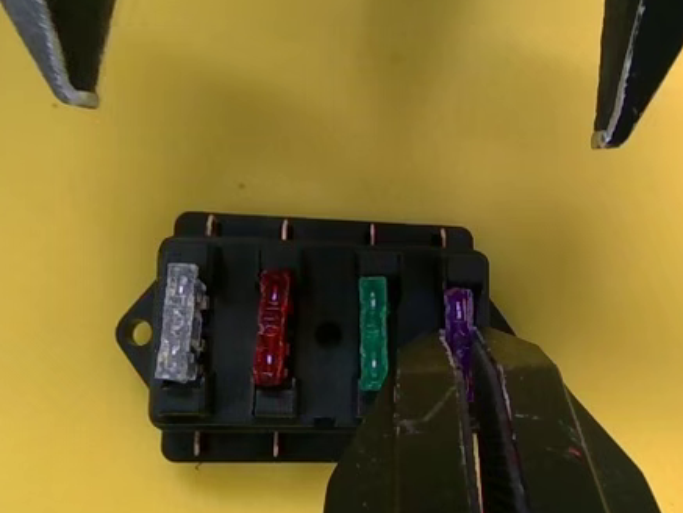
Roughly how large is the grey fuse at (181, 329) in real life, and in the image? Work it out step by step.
Actual size ≈ 2.1 cm
Edges: (176, 380), (189, 263)
Size in the image = √((189 - 176)² + (380 - 263)²) = 118 px
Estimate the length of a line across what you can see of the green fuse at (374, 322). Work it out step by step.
Actual size ≈ 2.2 cm
Edges: (374, 277), (374, 390)
Size in the image = 390 - 277 = 113 px
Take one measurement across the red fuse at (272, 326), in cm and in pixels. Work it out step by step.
Actual size ≈ 2.2 cm
Edges: (269, 387), (275, 271)
Size in the image = √((275 - 269)² + (387 - 271)²) = 116 px
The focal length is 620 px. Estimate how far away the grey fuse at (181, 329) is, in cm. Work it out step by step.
Depth = focal length · actual size / size in the image = 620 · 2.1 / 118 = 11.0 cm
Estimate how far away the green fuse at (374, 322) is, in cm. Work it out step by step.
Depth = focal length · actual size / size in the image = 620 · 2.2 / 113 = 12.1 cm
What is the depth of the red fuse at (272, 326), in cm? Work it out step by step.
Depth = focal length · actual size / size in the image = 620 · 2.2 / 116 = 11.8 cm
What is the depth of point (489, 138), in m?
0.140
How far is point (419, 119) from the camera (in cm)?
14.0
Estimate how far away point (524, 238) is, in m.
0.137
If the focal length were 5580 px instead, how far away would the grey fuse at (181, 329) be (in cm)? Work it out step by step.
Depth = focal length · actual size / size in the image = 5580 · 2.1 / 118 = 99.3 cm
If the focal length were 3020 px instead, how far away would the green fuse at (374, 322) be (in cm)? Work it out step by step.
Depth = focal length · actual size / size in the image = 3020 · 2.2 / 113 = 58.8 cm
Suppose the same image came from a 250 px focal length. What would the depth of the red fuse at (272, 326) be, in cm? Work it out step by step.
Depth = focal length · actual size / size in the image = 250 · 2.2 / 116 = 4.7 cm
